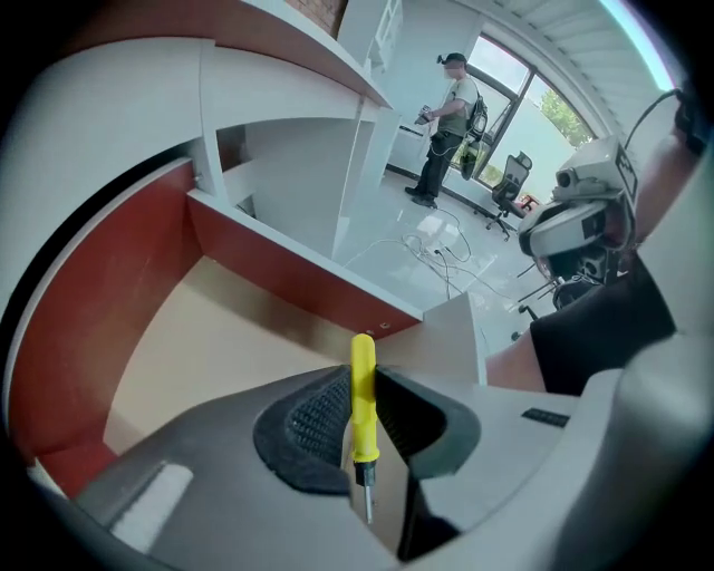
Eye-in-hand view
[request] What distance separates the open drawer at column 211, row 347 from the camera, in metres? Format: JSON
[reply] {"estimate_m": 0.15}
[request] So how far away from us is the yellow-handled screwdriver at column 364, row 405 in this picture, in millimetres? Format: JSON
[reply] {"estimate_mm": 100}
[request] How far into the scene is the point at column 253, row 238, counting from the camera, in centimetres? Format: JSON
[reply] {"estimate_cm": 13}
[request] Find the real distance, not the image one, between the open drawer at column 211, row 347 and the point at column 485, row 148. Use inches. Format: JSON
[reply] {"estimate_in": 159}
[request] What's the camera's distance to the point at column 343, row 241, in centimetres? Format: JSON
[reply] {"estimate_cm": 108}
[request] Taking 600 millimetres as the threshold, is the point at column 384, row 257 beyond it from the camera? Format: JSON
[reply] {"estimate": true}
